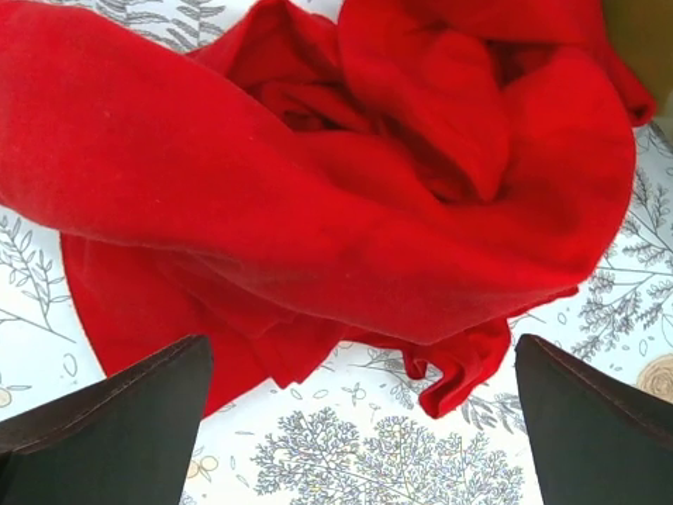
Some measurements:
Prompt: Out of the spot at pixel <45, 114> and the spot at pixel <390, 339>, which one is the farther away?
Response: Probably the spot at pixel <390, 339>.

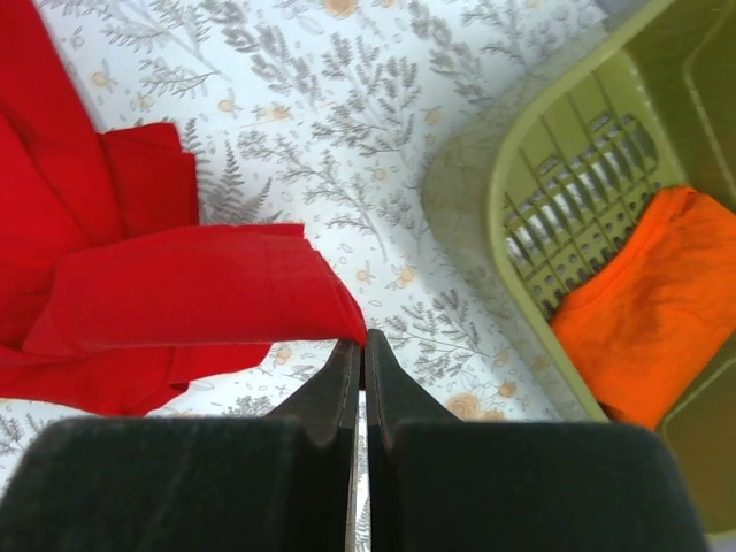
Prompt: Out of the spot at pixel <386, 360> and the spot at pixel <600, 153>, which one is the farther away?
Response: Probably the spot at pixel <600, 153>.

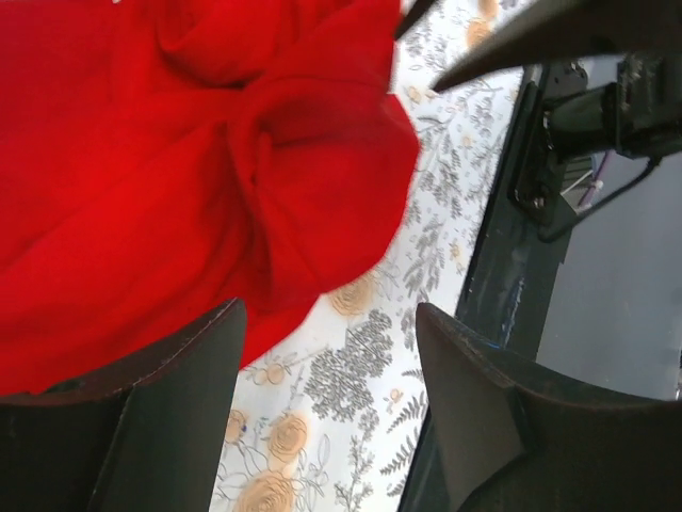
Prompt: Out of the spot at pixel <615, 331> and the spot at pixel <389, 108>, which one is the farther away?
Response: Probably the spot at pixel <615, 331>.

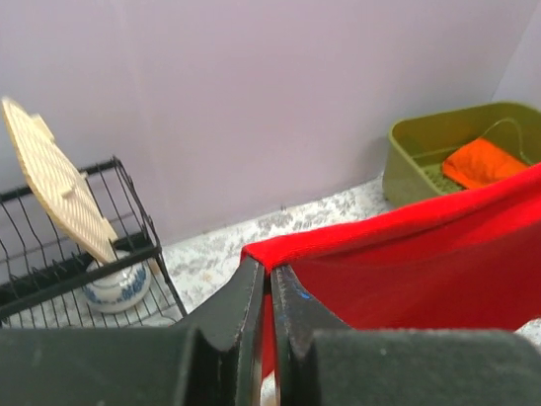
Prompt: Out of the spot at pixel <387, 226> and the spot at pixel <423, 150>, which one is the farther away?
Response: Probably the spot at pixel <423, 150>.

